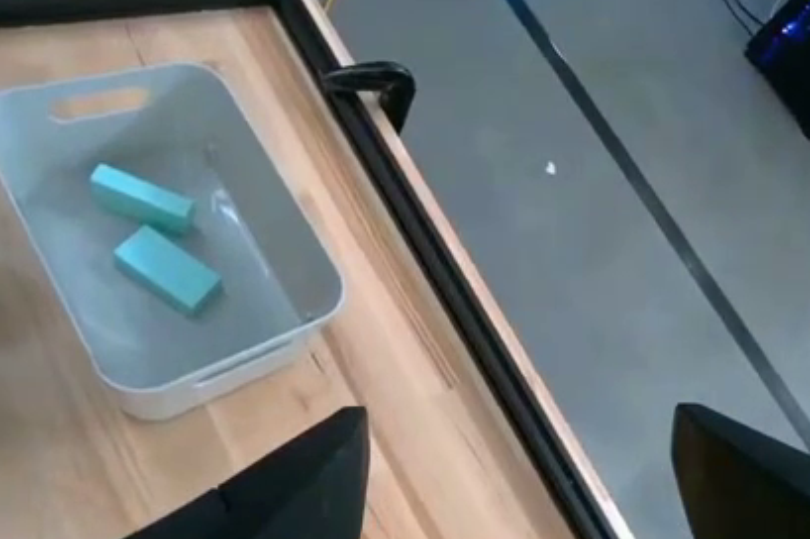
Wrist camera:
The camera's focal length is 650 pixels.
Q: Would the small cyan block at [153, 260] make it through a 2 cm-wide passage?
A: No
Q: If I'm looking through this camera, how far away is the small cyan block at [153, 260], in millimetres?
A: Approximately 408 mm
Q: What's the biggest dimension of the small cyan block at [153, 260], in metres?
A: Approximately 0.062 m
